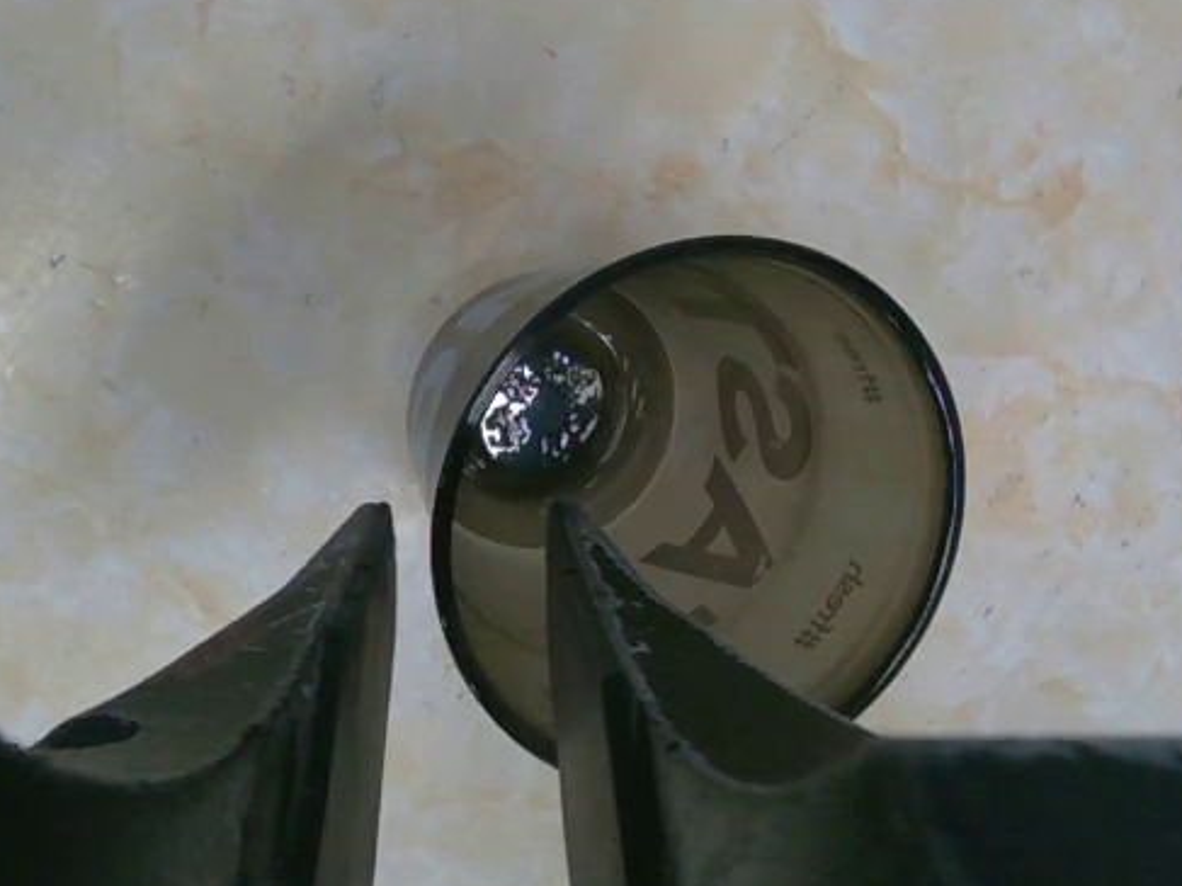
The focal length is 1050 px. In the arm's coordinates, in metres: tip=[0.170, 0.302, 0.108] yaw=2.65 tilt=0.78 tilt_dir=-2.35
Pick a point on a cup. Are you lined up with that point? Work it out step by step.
Cup: at (695, 389)
Going straight down, the gripper lands at: (472, 522)
Error right in the image ≈ 0.066 m
Error up in the image ≈ 0.008 m
Image right, in the arm's axes = (cos(yaw), sin(yaw)) = (cos(2.65), sin(2.65)) = (-0.882, 0.472)
Image up, in the arm's axes = (-sin(yaw), cos(yaw)) = (-0.472, -0.882)
Move = error right × image right + error up × image up = 0.066 × (-0.882, 0.472) + 0.008 × (-0.472, -0.882) = (-0.062, 0.024) m
Goal = tip + move = (0.170, 0.302) + (-0.062, 0.024) = (0.108, 0.326) m
Distance to move = √((-0.062)² + 0.024²) = 0.066 m
Lined up (within 0.02 m)? 0.066 ≥ 0.02, so no
